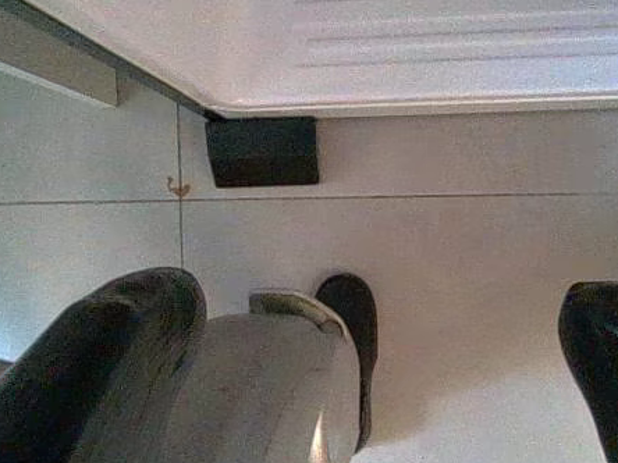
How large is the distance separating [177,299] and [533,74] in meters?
0.433

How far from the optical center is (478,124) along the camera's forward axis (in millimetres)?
576

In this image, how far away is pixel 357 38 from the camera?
474 mm

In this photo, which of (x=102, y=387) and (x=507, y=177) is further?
(x=507, y=177)

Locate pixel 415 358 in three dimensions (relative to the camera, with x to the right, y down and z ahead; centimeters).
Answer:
(11.5, 13.7, 59.9)

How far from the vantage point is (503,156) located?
57.6 cm

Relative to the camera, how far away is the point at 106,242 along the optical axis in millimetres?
652

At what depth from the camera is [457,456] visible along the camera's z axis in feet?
1.943

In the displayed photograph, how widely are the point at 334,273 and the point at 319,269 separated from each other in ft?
0.057

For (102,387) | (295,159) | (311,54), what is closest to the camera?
(102,387)

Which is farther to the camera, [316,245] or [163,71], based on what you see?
[316,245]

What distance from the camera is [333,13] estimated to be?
476mm

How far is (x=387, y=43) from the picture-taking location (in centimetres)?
46.8

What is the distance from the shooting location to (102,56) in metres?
0.336

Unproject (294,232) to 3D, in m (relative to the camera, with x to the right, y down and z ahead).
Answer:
(-0.015, 0.002, 0.619)

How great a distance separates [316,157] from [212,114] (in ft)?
0.358

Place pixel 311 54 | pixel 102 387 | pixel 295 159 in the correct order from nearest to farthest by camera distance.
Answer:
pixel 102 387, pixel 311 54, pixel 295 159

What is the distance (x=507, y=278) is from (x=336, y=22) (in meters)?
0.311

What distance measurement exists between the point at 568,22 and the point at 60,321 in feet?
1.539

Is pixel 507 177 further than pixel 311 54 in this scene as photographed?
Yes

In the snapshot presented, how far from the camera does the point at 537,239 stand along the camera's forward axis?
22.75 inches

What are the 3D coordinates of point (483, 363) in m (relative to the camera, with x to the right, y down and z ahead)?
(0.186, 0.141, 0.586)

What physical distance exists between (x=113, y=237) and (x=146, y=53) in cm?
34.6
